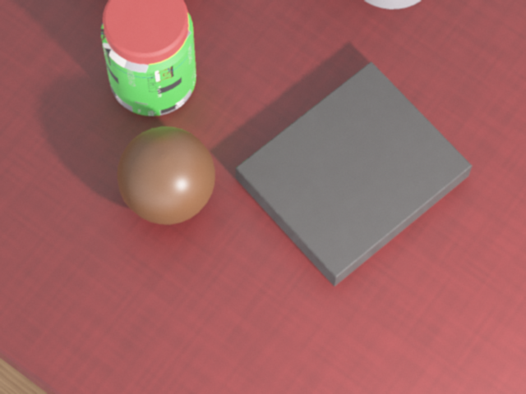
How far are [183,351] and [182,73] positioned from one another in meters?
0.19

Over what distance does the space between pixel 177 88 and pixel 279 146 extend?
0.08m

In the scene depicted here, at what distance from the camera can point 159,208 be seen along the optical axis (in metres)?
1.05

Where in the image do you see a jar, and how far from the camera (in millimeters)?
[149,54], 1040 millimeters

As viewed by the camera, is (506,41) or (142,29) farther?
(506,41)

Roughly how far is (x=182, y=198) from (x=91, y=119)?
118 millimetres

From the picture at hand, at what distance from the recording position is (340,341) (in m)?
1.07

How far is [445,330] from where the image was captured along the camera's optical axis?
107.6cm

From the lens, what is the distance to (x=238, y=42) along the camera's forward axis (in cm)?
115.2

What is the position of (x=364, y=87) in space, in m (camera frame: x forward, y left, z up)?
(1.117, -0.072, 0.078)

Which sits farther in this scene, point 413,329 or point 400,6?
point 400,6

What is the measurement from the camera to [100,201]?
1106 mm

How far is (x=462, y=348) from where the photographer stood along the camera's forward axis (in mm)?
1071

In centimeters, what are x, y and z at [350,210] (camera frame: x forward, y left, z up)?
(108.3, -6.0, -0.9)

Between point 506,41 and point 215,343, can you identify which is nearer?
point 215,343

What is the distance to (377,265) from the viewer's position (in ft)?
3.58

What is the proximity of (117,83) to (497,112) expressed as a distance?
27.2 cm

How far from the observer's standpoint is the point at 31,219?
1101 millimetres
